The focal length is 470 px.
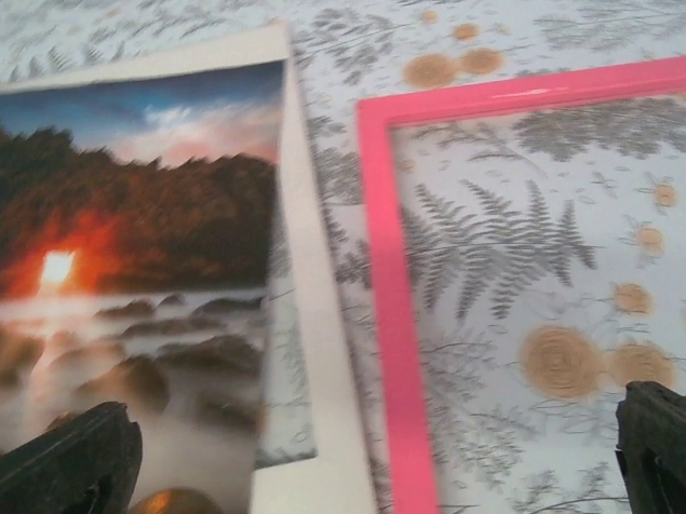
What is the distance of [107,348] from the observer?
279 millimetres

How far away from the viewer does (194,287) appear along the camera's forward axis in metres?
0.29

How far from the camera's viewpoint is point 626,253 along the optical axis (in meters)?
0.27

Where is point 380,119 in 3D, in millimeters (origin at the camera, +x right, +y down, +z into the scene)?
(26, -95, 320)

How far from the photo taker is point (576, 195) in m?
0.29

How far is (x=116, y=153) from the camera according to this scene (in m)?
0.36

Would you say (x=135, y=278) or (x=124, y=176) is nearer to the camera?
(x=135, y=278)

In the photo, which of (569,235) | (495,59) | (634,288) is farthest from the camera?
(495,59)

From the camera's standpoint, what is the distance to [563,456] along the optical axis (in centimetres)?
22.3

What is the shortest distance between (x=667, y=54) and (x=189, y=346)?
1.294 ft

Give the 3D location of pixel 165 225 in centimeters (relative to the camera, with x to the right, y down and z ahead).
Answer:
(-12.1, -2.2, 31.8)

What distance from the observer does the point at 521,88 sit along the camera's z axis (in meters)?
0.32

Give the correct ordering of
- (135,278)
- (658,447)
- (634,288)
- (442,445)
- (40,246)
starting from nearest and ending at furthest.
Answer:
(658,447), (442,445), (634,288), (135,278), (40,246)

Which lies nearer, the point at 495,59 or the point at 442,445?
the point at 442,445

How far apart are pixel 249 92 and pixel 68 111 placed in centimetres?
15.6

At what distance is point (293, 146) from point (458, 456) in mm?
229

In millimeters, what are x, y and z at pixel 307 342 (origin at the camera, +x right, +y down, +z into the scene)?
(-21, 50, 268)

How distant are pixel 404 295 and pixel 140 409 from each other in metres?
0.16

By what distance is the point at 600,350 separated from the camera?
0.24 meters

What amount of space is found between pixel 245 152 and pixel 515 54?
22.3cm

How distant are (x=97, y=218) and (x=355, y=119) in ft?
0.66

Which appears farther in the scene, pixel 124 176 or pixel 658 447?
pixel 124 176

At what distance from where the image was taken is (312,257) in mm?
291
